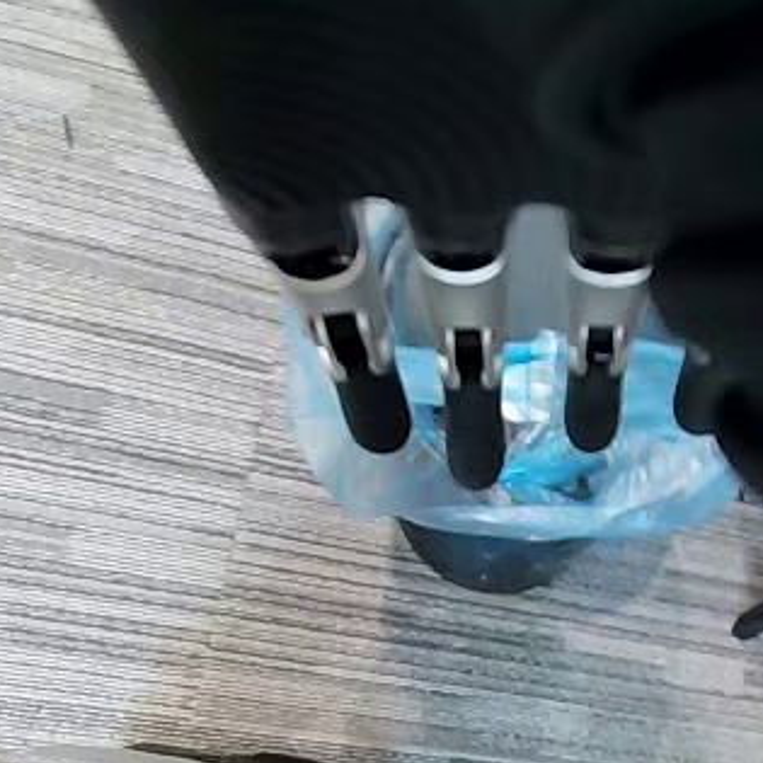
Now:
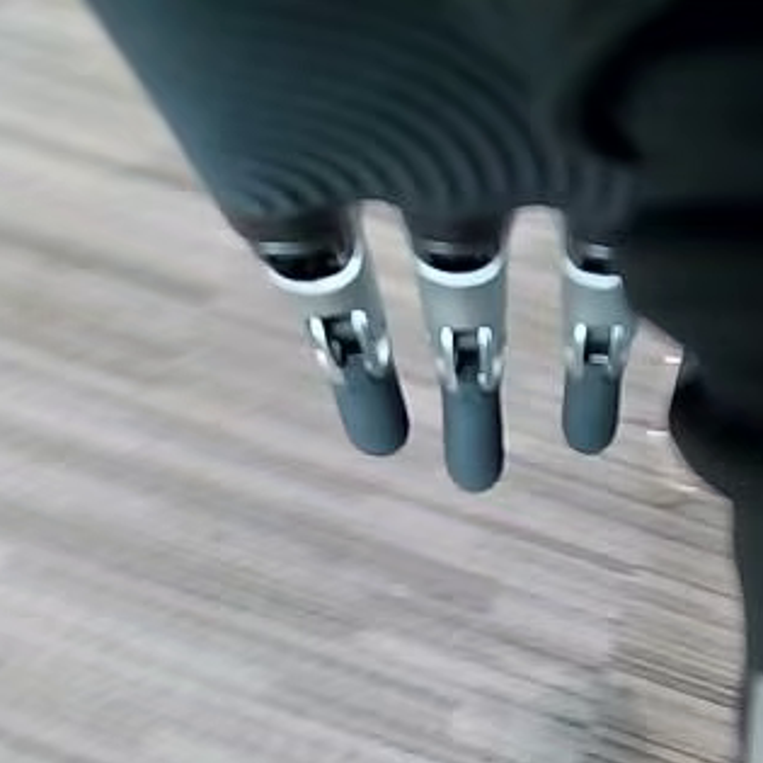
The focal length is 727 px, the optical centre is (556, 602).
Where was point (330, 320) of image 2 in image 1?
on the gripper
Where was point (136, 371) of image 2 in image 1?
out of view
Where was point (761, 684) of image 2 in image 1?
on the gripper
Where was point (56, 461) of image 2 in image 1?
out of view
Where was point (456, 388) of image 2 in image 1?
on the gripper
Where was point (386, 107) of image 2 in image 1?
on the gripper
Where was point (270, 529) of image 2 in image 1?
out of view
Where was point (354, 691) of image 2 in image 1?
out of view
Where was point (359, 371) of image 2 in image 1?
on the gripper
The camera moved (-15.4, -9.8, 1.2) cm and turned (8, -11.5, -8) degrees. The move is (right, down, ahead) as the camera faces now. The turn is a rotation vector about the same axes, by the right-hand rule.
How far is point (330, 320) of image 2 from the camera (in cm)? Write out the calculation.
Match in image 1: it moves with the camera, so can't triangulate
Depth ≈ 13.8 cm
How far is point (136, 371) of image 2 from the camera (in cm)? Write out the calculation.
Match in image 1: out of view, so can't triangulate
Depth ≈ 65.5 cm
